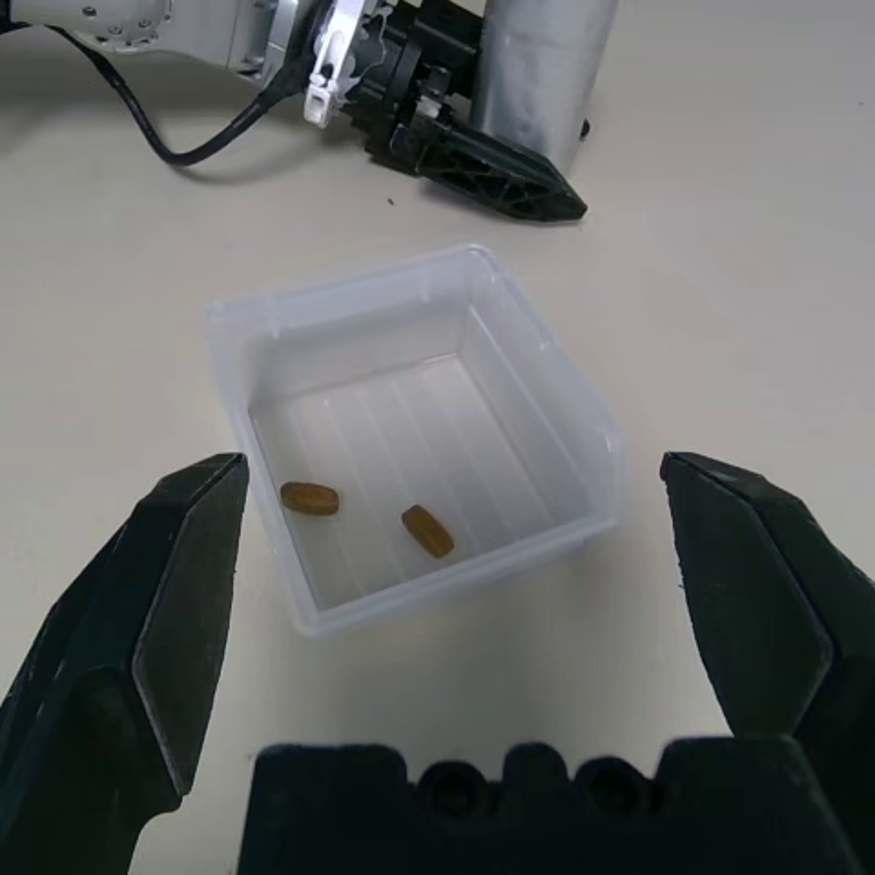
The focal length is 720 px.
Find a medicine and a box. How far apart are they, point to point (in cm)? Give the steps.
Medicine: at (418, 520), depth ≈ 23.8 cm
Box: at (401, 387), depth ≈ 28.3 cm
Difference across the image ≈ 4.7 cm
Depth difference = 28.3 - 23.8 = 4.5 cm
Distance = sqrt(difference across the image^2 + depth difference^2) = sqrt(4.7^2 + 4.5^2) = 6.5 cm
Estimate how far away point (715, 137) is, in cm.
42.7
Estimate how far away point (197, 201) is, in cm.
35.5
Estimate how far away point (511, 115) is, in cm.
32.9
